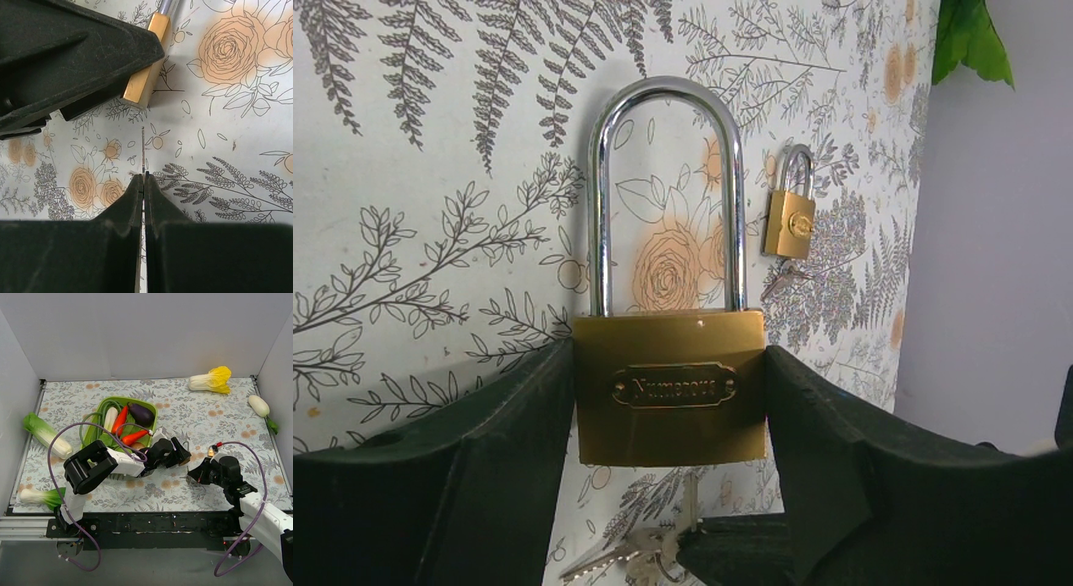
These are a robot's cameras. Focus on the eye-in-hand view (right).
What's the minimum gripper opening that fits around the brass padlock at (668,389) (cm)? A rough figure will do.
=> 5cm.
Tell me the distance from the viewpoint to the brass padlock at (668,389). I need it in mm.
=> 137mm.
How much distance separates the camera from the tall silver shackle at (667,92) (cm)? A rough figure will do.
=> 14cm.
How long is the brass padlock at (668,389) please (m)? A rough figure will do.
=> 0.11m.
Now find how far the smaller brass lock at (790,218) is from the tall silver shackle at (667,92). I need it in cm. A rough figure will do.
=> 11cm.
